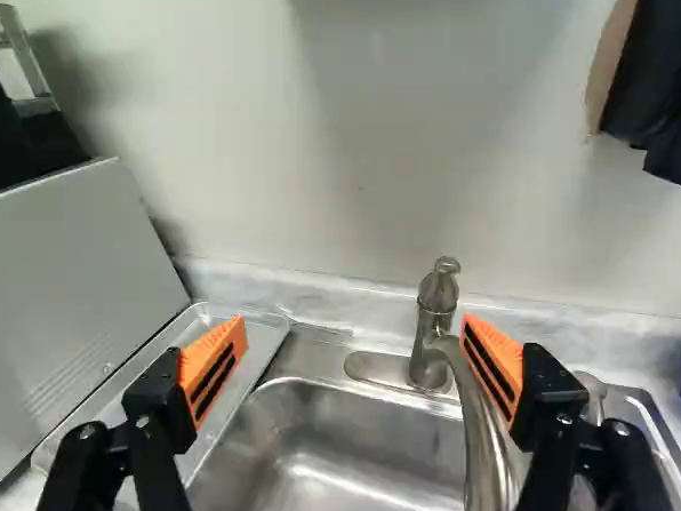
| the tray at (x=263, y=345) ↔ the spot at (x=618, y=184) distance | 55.5 cm |
| the tray at (x=263, y=345) distance from lens | 49.2 cm |
| distance camera to the spot at (x=442, y=442) | 38.5 cm |
